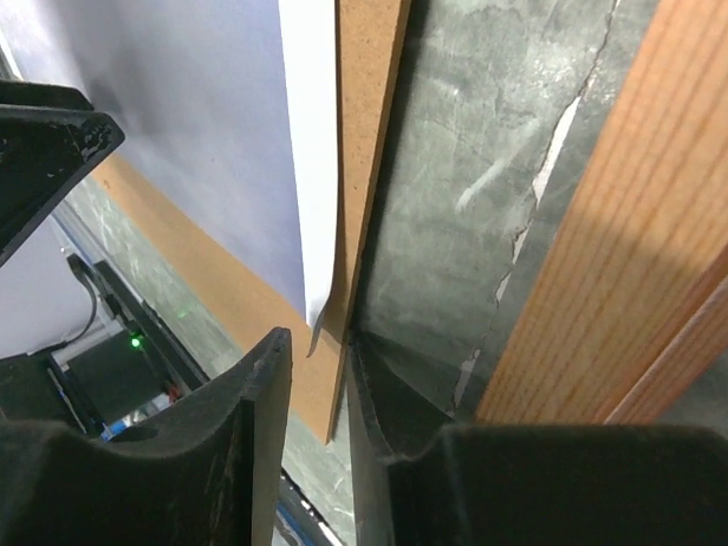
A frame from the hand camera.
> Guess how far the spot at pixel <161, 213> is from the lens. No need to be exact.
Estimated at 22 cm.
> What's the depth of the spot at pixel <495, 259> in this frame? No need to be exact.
The camera is 10 cm from the spot at pixel <495, 259>.
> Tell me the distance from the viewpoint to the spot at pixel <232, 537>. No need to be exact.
About 7 cm.
